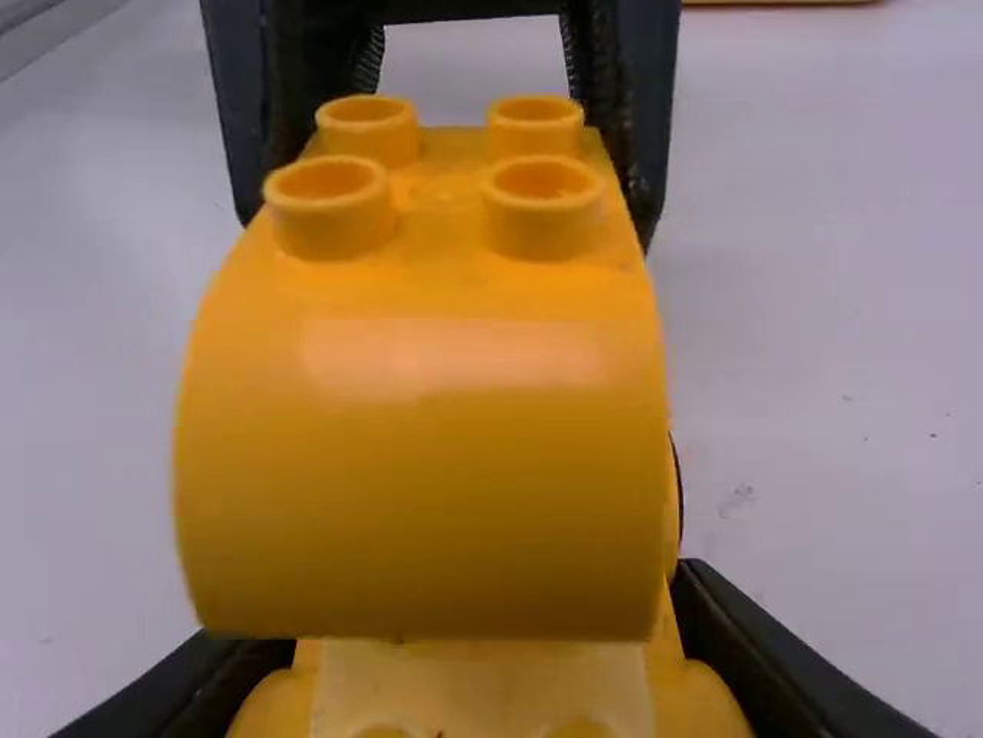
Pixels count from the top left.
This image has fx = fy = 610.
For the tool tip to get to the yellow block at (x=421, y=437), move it 0 inches to the left, 2 inches up and 1 inch back.
